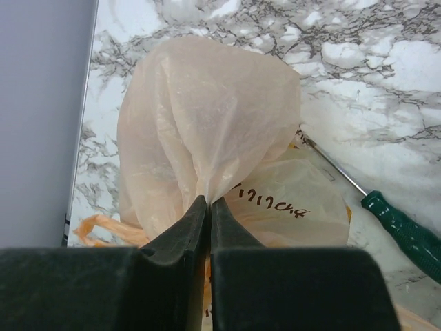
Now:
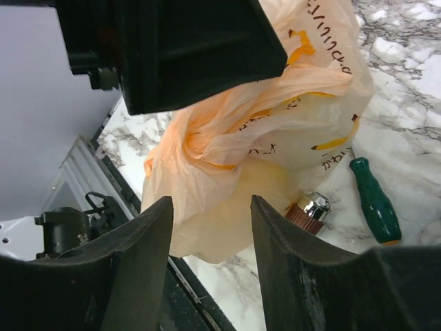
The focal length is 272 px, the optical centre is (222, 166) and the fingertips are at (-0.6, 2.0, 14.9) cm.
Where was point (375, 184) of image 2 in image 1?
[405, 219]
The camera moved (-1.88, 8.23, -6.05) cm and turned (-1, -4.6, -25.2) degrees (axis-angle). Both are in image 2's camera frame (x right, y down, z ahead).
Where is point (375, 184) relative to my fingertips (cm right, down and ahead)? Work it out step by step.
In image 1: (405, 219)
Lens distortion: small
With the camera's turn undone = (405, 219) rotated by (1, 4.6, 25.2) degrees = (395, 298)
Shift in y = 298 − 184 = 114 px
Pixels from centre = 298 − 166 = 132 px
Depth = (focal length × move down − pixels from centre × move ahead) / shift = (272 × 8.23 − 132 × (-6.05)) / 114 = (2238.56 − (-798.6)) / 114 = 3037.16 / 114 = 26.6 cm
Right of the camera ≈ 15.1 cm
Down from the camera ≈ 1.7 cm
Offset = (right, down, depth) − fingertips = (15.1, 1.7, 26.6) − (-0.6, 2.0, 14.9) = (15.7, -0.3, 11.7) cm
Between the fingers? no
